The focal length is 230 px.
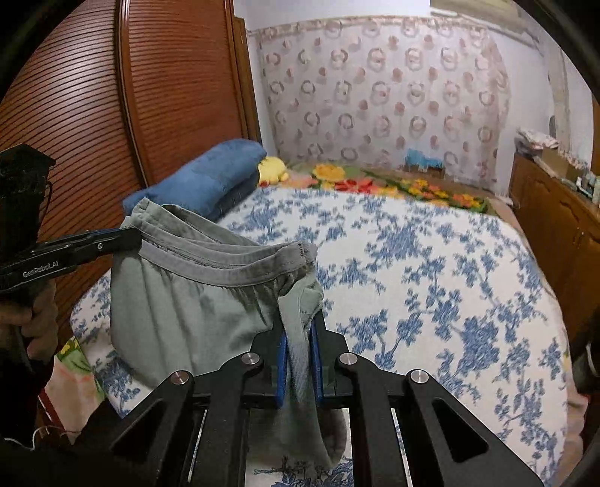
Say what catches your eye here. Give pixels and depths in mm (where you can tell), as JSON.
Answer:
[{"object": "yellow plush toy", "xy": [274, 169], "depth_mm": 1170}, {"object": "brown slatted wardrobe", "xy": [113, 112]}, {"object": "pants", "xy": [195, 311], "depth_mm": 143}, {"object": "bed", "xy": [431, 270], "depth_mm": 241}]

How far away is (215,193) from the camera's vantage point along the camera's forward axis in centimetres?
35.0

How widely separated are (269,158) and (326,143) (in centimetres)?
94.2

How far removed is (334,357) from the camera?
0.080 metres

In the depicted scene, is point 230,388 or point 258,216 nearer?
point 230,388

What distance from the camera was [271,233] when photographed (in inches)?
13.35

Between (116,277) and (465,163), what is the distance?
2153mm

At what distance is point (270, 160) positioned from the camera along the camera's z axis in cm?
120.5

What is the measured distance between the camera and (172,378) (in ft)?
0.205

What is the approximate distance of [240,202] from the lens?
1.467 ft

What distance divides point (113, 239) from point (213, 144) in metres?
1.062

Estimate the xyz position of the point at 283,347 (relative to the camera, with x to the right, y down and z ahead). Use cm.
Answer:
(-0.6, 3.6, 8.6)

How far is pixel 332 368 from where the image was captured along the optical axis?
0.076 meters

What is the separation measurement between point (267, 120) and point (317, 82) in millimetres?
646

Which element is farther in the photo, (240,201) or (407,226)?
(240,201)

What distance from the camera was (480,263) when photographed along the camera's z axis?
0.772 feet

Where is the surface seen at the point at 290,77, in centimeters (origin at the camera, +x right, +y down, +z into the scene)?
(-7.4, -161.0, 164.3)

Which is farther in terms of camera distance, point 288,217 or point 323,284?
point 288,217
